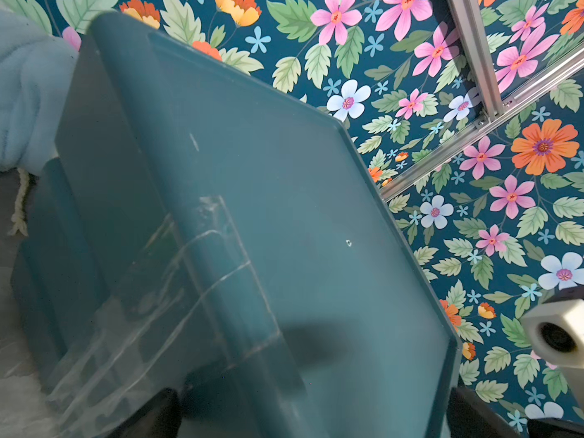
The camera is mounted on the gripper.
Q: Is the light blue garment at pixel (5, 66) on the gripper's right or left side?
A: Left, judging by the image.
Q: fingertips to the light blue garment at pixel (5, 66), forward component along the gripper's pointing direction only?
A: 16.5 cm.
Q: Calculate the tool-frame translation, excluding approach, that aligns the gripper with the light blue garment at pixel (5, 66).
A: Go 22.1 cm to the left and 10.7 cm up.
